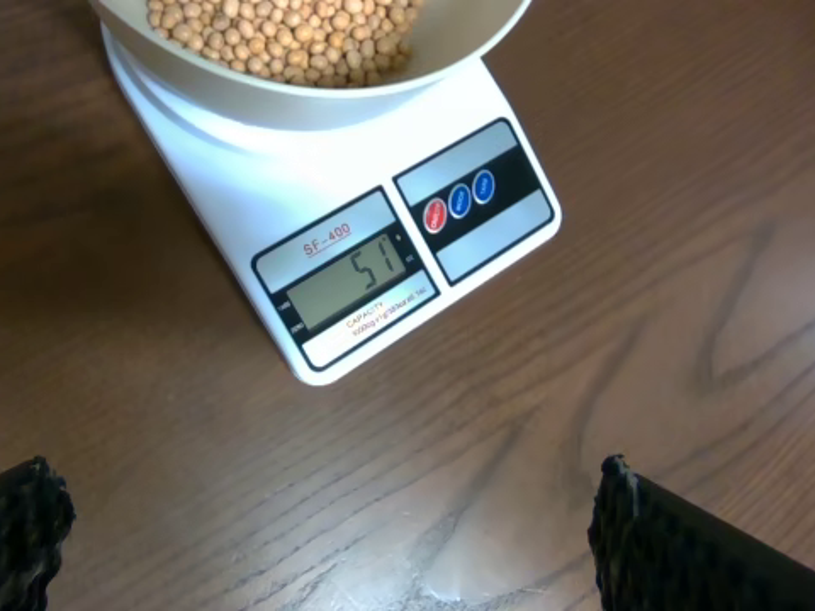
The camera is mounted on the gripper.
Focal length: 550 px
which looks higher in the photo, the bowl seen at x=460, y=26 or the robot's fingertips the bowl seen at x=460, y=26
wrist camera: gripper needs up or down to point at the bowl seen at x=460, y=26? up
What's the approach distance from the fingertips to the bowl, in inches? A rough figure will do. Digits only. 5
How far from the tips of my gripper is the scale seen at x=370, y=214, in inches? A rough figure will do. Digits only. 6
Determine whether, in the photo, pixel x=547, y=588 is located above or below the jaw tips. below
